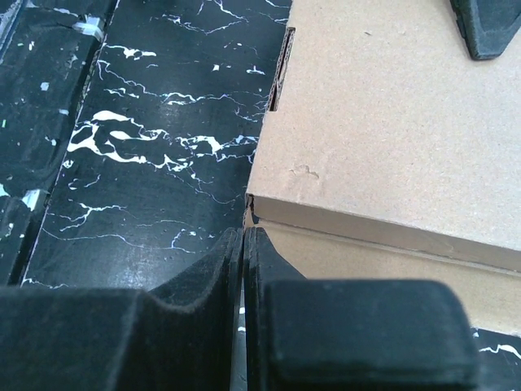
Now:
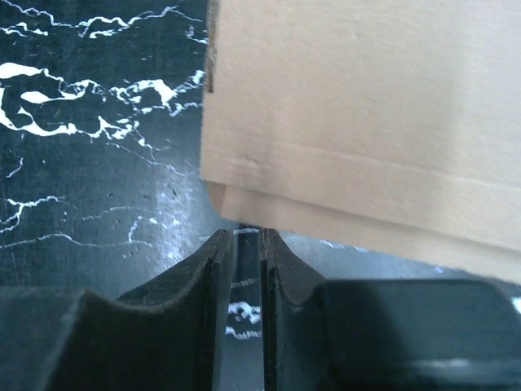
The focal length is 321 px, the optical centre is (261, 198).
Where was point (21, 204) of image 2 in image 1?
[90, 208]
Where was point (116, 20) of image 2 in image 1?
[188, 96]
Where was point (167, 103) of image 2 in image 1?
[215, 152]
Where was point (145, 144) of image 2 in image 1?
[195, 177]
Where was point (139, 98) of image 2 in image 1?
[196, 146]
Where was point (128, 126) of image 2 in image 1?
[185, 164]
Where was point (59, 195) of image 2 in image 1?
[122, 205]
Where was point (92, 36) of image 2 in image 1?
[169, 103]
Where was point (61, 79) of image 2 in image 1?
[142, 126]
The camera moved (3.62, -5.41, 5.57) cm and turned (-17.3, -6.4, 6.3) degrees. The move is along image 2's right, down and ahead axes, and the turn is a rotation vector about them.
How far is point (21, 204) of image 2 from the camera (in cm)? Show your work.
In image 1: (90, 208)
Lens distortion: small
Corrected for the turn = (90, 208) rotated by (17.3, 6.4, -6.3) degrees = (127, 128)
Disparity in x = 127 − 21 = 106 px
Pixels from centre = 127 − 261 = -134 px
Depth = (focal length × move right − pixels from centre × move ahead) ÷ disparity = (321 × 3.62 − (-134) × 5.57) ÷ 106 = (1162.02 − (-746.38)) ÷ 106 = 1908.4 ÷ 106 = 18.0 cm
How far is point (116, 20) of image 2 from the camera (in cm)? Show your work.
In image 1: (188, 96)
Lens distortion: small
Corrected for the turn = (188, 96) rotated by (17.3, 6.4, -6.3) degrees = (199, -13)
Disparity in x = 199 − 116 = 83 px
Pixels from centre = 199 − 261 = -62 px
Depth = (focal length × move right − pixels from centre × move ahead) ÷ disparity = (321 × 3.62 − (-62) × 5.57) ÷ 83 = (1162.02 − (-345.34)) ÷ 83 = 1507.36 ÷ 83 = 18.2 cm
